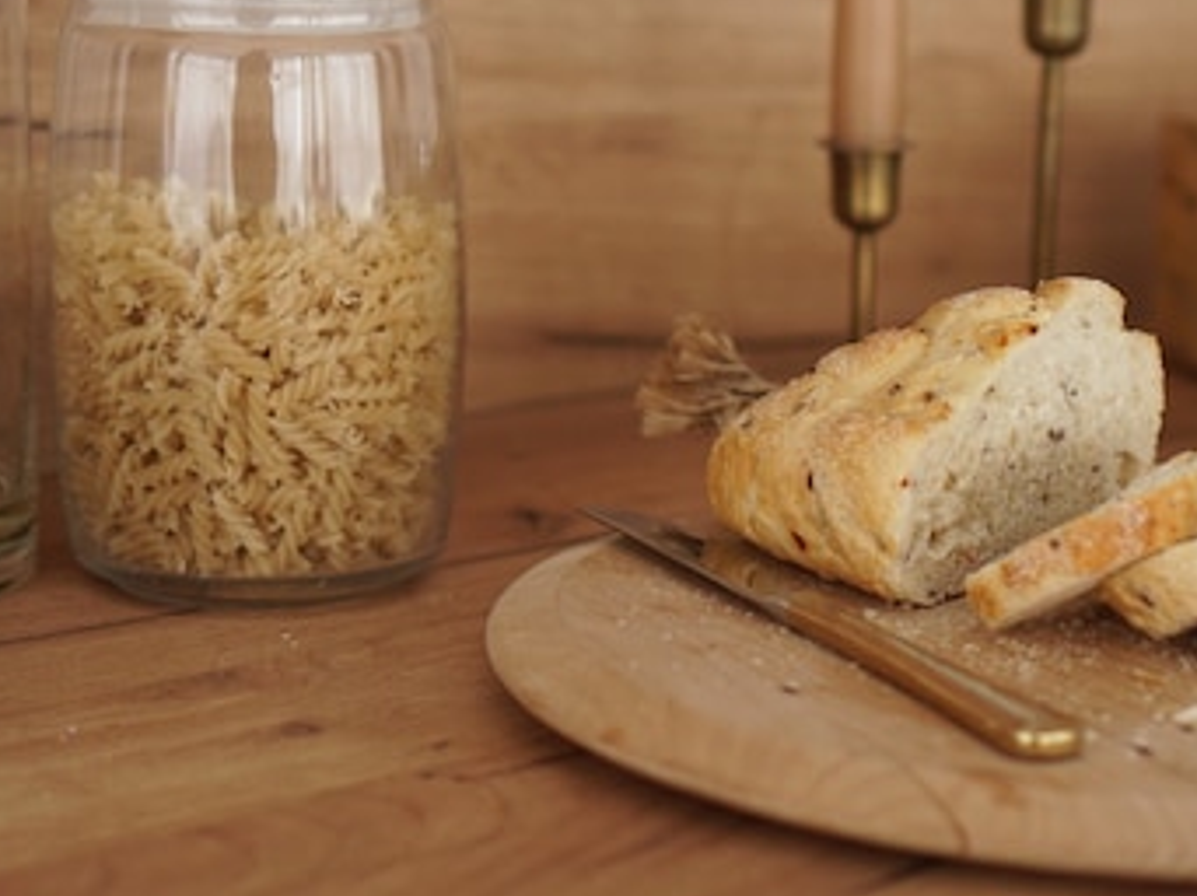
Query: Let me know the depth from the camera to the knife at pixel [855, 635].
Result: 1.119 m
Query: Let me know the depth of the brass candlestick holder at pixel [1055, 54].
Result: 1.432 m
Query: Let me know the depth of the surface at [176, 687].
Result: 1.128 m
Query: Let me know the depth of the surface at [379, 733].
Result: 1.101 m
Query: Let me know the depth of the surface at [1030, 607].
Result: 1.131 m
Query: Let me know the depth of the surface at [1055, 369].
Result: 1.185 m
